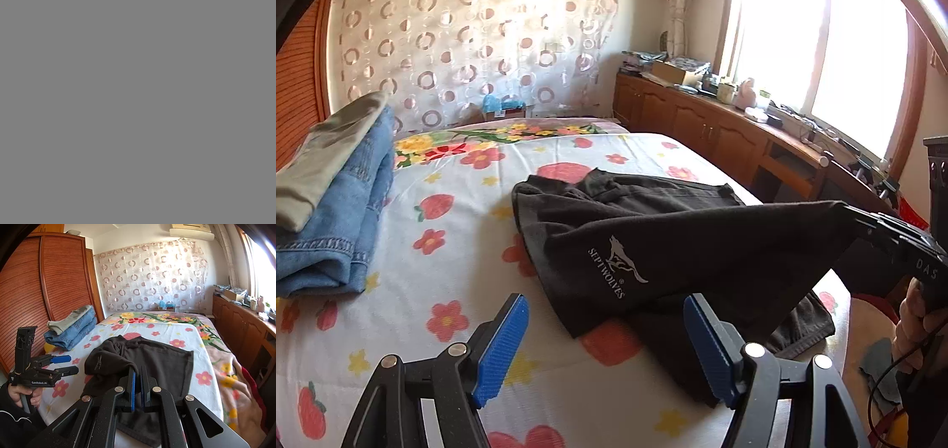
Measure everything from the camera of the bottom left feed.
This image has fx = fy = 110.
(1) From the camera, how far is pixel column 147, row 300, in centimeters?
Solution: 184.7
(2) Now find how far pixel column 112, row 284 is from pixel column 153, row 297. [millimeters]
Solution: 837
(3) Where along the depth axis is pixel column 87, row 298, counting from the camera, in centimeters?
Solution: 110.6
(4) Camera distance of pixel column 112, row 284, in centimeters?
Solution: 184.7
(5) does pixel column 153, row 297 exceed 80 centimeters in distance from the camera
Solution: yes
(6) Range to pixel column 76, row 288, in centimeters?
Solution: 91.1
